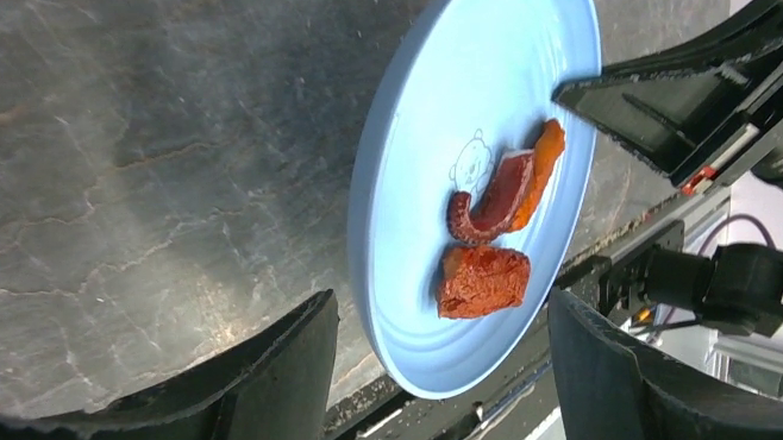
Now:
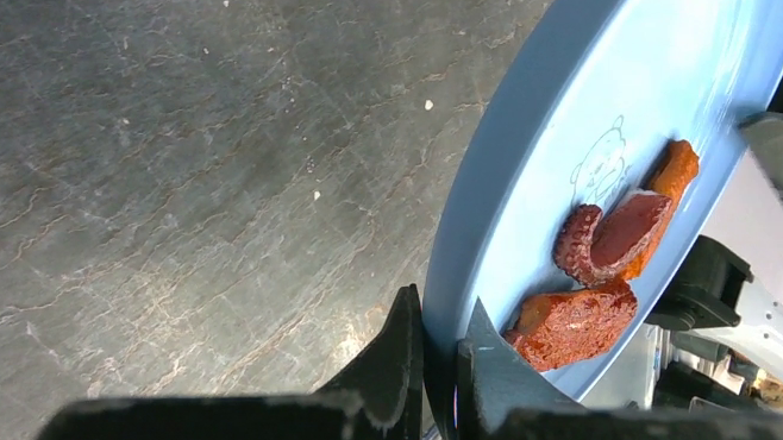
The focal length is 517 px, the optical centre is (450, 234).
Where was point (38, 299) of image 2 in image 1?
[233, 206]
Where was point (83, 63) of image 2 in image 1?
[281, 33]
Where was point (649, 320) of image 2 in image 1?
[709, 322]
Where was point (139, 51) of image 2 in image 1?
[316, 29]
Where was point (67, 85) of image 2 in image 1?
[270, 48]
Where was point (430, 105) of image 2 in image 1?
hidden
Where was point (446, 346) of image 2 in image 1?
on the gripper
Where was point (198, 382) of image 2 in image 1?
hidden
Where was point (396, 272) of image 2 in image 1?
hidden
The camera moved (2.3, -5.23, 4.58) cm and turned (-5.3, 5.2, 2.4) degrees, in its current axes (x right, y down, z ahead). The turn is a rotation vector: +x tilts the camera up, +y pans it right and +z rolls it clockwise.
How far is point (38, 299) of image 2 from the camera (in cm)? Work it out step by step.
Match in image 1: (233, 206)
Lens distortion: small
With the camera's turn undone = (233, 206) rotated by (5.3, -5.2, -2.4) degrees = (171, 166)
Shift in x = 171 - 38 = 133 px
Pixels from centre = 171 - 450 = -279 px
Depth = (focal length * move right - pixels from centre * move ahead) / shift = (517 * 2.3 - (-279) * 4.58) / 133 = (1189.1 - (-1277.82)) / 133 = 2466.92 / 133 = 18.5 cm
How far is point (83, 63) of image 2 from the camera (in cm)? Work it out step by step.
Match in image 1: (281, 33)
Lens distortion: small
With the camera's turn undone = (281, 33) rotated by (5.3, -5.2, -2.4) degrees = (209, -24)
Shift in x = 209 - 83 = 126 px
Pixels from centre = 209 - 450 = -241 px
Depth = (focal length * move right - pixels from centre * move ahead) / shift = (517 * 2.3 - (-241) * 4.58) / 126 = (1189.1 - (-1103.78)) / 126 = 2292.88 / 126 = 18.2 cm
